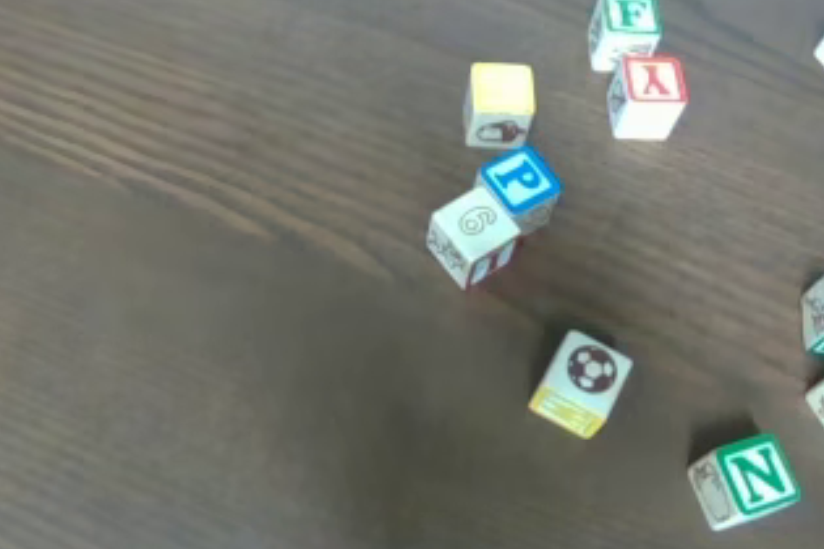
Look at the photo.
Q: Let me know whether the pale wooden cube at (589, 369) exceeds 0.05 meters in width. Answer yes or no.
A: no
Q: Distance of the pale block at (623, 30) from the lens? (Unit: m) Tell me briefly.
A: 0.442 meters, roughly.
